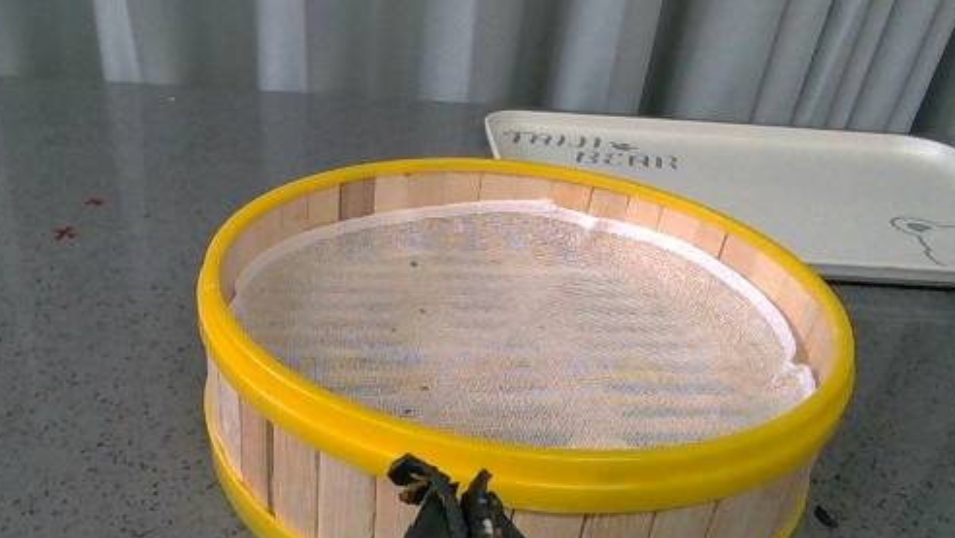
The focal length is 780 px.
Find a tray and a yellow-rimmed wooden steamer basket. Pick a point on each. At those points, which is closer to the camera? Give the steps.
Tray: pixel (874, 206), depth ≈ 54.1 cm
Yellow-rimmed wooden steamer basket: pixel (662, 531), depth ≈ 19.4 cm
Depths: 19.4 < 54.1
Closer: yellow-rimmed wooden steamer basket
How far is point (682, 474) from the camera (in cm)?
18.6
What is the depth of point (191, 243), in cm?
42.7
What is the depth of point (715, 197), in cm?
54.4
